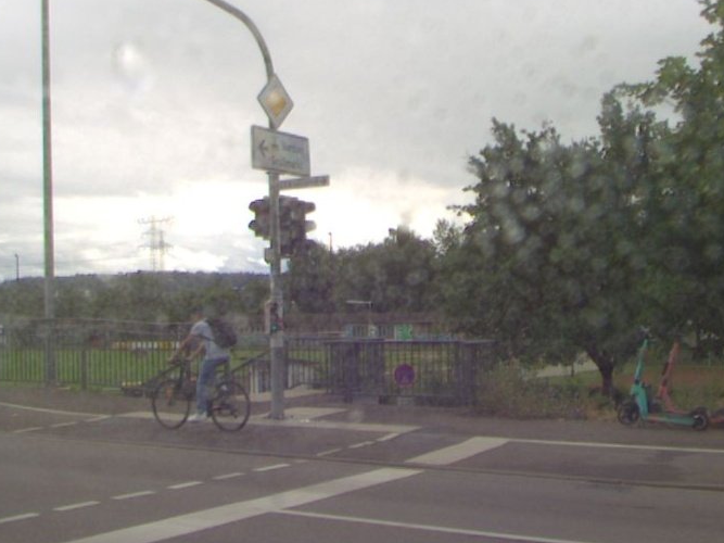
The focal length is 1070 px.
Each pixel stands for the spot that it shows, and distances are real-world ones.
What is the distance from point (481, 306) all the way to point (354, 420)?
3075 centimetres

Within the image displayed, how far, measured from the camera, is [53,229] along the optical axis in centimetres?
2039

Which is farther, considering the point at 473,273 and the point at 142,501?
the point at 473,273

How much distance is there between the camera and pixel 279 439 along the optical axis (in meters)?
13.7

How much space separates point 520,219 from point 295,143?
27045 millimetres

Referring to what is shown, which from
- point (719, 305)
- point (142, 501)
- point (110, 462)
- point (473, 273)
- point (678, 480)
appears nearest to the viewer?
point (142, 501)

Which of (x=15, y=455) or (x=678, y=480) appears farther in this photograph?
(x=15, y=455)

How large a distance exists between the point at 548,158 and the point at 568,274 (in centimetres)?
548

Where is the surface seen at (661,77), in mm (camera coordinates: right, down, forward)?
(4559, -2826, 16579)

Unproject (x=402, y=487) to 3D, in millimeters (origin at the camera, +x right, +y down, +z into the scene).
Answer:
(373, 1973, 10104)

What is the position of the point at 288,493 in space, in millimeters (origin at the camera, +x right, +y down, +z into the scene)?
(-675, 1938, 9571)

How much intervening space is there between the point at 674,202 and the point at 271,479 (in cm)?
3207

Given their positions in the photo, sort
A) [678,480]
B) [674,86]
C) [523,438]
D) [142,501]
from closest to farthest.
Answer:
[142,501], [678,480], [523,438], [674,86]

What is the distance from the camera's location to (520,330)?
4350cm

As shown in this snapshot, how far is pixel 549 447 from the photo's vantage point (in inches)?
492

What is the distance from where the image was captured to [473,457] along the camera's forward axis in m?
11.9

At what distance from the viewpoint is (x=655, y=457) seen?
11852 mm

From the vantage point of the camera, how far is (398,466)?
11.5 metres

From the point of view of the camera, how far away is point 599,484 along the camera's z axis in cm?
1043

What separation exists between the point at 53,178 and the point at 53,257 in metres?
1.48

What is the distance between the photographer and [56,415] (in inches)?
655

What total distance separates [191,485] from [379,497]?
6.08 feet

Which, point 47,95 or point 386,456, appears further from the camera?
point 47,95
